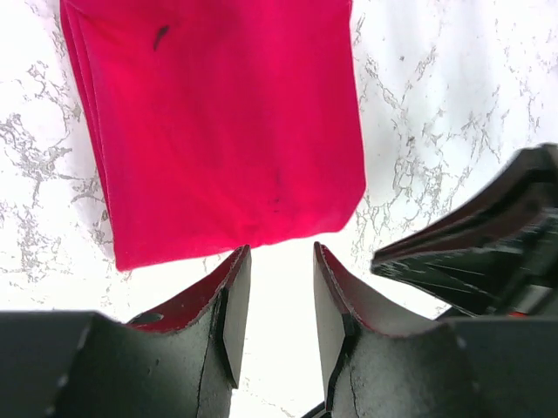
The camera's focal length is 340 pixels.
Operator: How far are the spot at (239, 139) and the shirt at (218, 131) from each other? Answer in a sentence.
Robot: The Euclidean distance from the spot at (239, 139) to the shirt at (218, 131) measures 0.017 m.
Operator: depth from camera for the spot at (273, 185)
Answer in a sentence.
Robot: The distance from the camera to the spot at (273, 185) is 0.268 m.
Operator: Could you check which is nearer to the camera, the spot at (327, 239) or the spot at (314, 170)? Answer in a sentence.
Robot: Between the spot at (327, 239) and the spot at (314, 170), the one more in the foreground is the spot at (314, 170).
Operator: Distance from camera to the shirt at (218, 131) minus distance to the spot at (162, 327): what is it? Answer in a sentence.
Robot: Depth-wise, the shirt at (218, 131) exceeds the spot at (162, 327) by 0.187 m.
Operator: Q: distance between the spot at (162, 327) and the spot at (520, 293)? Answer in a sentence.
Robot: The Euclidean distance from the spot at (162, 327) to the spot at (520, 293) measures 0.207 m.
